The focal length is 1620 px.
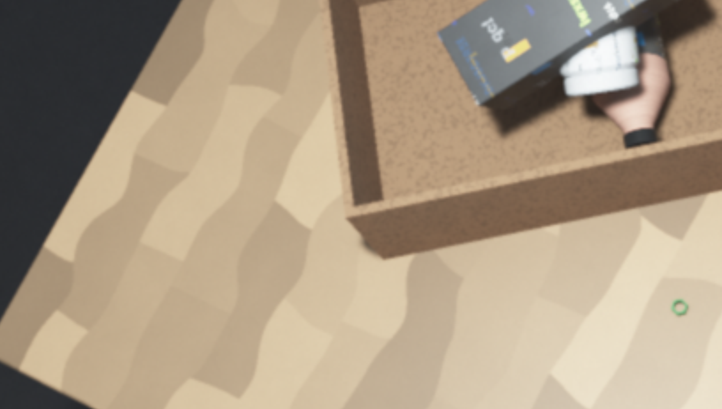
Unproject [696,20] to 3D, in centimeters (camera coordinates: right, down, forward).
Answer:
(30.0, -16.5, 143.9)

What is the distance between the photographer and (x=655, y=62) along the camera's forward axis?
137.3 cm

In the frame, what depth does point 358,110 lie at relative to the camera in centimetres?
143.8

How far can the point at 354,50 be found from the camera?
1.477m

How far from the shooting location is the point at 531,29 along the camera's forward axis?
1.292 metres

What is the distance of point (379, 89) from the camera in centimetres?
150.3

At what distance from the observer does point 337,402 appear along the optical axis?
141.8cm

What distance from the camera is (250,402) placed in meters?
1.441

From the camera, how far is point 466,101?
1.475m

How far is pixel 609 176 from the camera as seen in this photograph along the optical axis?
132.1cm
